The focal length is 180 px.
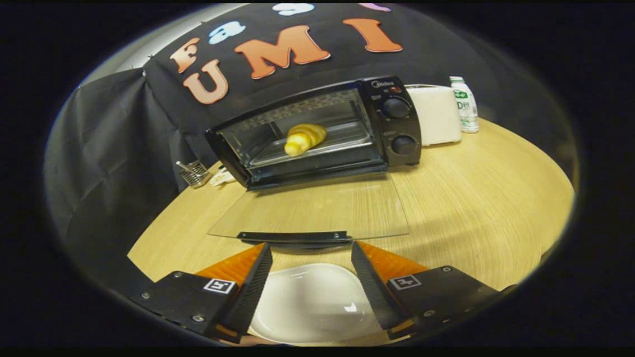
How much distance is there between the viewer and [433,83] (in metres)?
0.596

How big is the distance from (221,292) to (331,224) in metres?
0.205

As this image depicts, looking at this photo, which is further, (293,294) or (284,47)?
(284,47)

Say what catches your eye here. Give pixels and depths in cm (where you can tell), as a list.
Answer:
- toaster oven (316, 130): 33.0 cm
- white plate (311, 304): 15.4 cm
- worktop (484, 198)
- door handle (294, 236): 19.2 cm
- white appliance (439, 113): 27.6 cm

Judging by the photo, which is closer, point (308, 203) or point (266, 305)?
point (266, 305)

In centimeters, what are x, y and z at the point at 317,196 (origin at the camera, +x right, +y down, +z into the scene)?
(0.1, 3.6, 32.5)

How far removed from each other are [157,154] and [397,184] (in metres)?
1.291

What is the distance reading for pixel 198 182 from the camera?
643 mm

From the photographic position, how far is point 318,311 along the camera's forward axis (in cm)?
14.4

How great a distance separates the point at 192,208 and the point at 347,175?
504mm

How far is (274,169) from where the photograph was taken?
1.198 feet

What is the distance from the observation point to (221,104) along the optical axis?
0.832m

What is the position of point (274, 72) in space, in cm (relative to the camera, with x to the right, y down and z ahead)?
(-18.9, -56.0, 69.1)

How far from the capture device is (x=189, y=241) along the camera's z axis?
0.331m

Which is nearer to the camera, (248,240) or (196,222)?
(248,240)

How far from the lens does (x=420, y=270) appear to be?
8.3cm

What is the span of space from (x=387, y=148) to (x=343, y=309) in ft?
0.831

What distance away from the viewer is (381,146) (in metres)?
0.272
